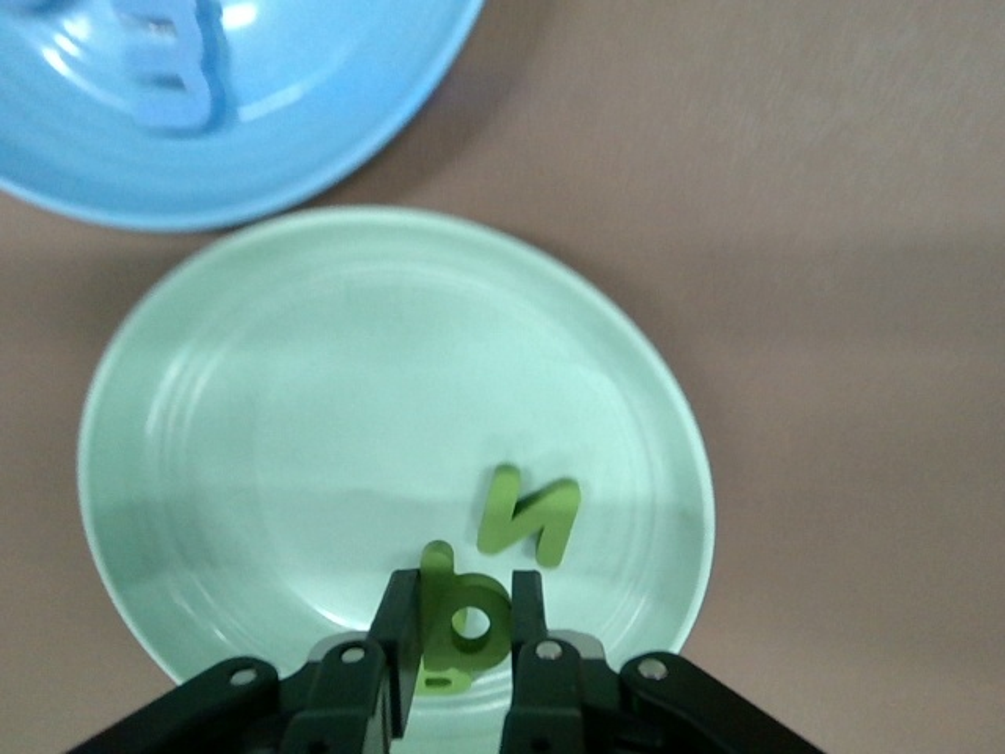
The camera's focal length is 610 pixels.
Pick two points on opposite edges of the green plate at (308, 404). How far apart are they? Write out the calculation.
Real span ≈ 18.3 cm
Opposite edges: (79, 450), (698, 429)
Span in pixels = √((698 − 79)² + (450 − 429)²) = 619 px
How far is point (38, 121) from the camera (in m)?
0.17
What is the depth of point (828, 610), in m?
0.22
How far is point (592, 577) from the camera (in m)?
0.21
